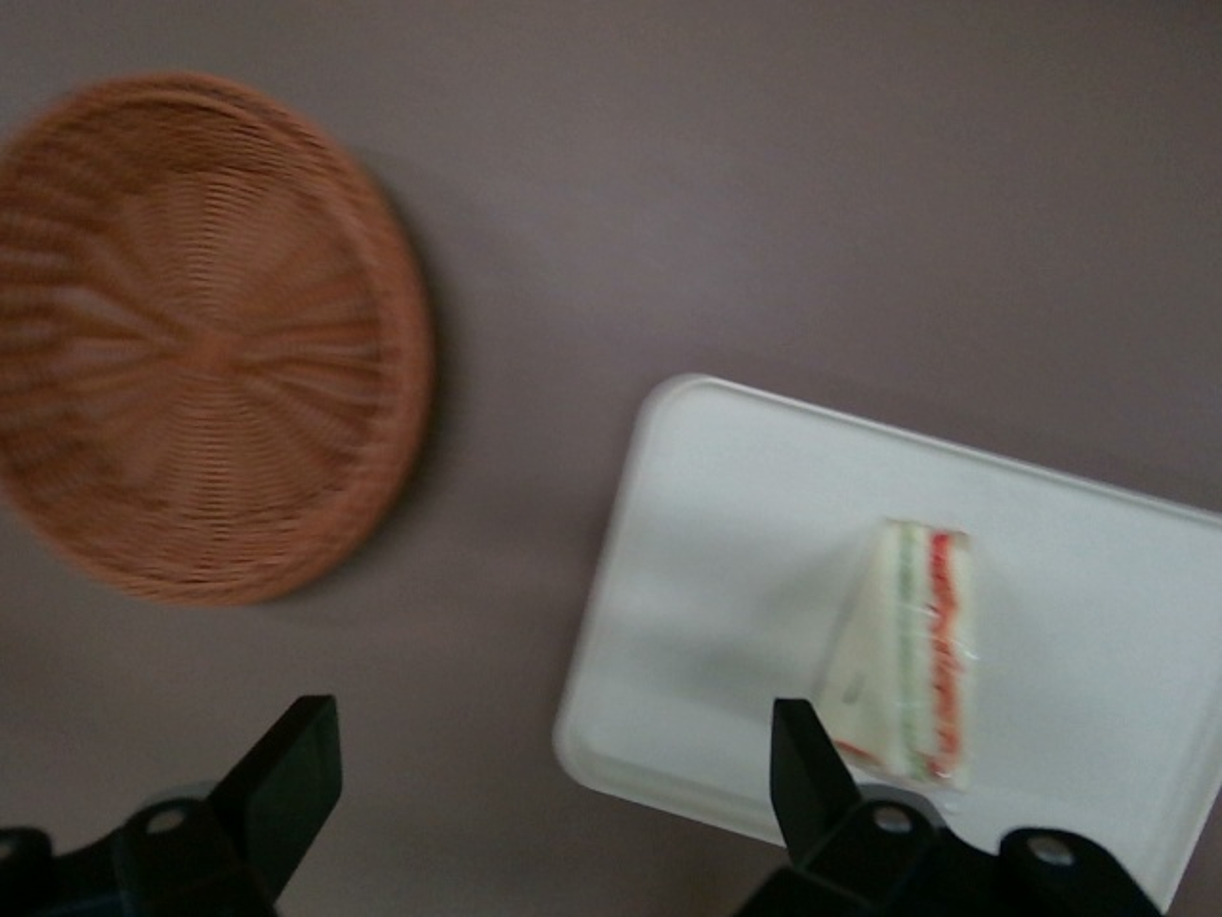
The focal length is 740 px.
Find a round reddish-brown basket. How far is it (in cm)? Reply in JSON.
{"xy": [218, 342], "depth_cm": 44.6}
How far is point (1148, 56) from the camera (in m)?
0.39
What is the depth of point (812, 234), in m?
0.41
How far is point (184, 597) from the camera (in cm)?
42.2
